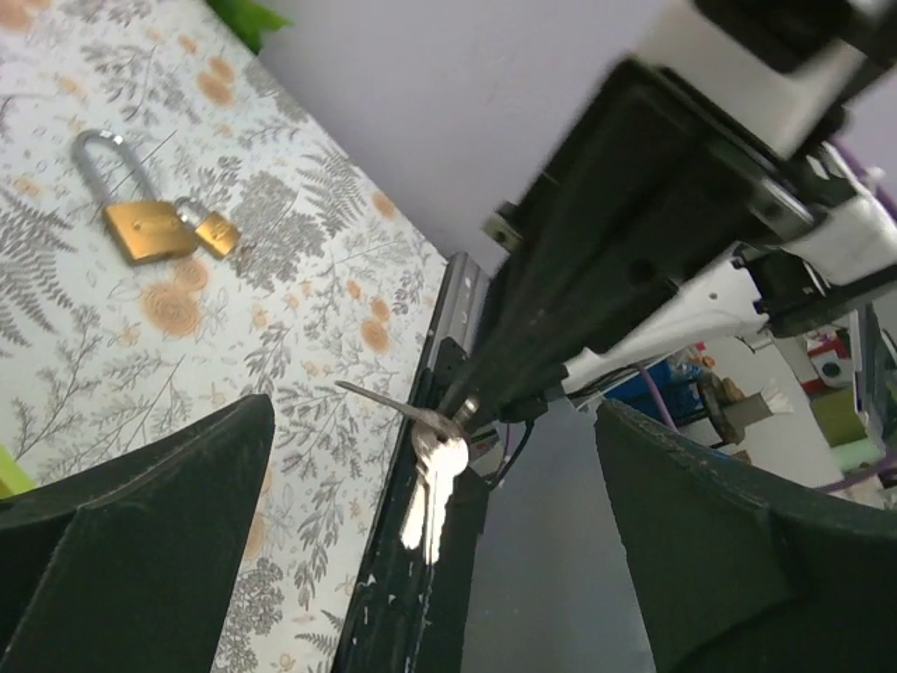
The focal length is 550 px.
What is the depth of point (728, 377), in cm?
241.0
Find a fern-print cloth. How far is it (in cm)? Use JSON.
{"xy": [119, 354], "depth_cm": 37.0}
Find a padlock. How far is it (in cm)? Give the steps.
Pixel: (147, 230)
Edges: (84, 132), (167, 257)
Size in pixels = √((167 − 84)² + (257 − 132)²) = 150 px
True size ≈ 11.9 cm
Depth = focal length × true size / size in pixels = 550 × 11.9 / 150 = 43.6 cm
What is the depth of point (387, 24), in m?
0.63
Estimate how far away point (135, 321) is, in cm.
38.8
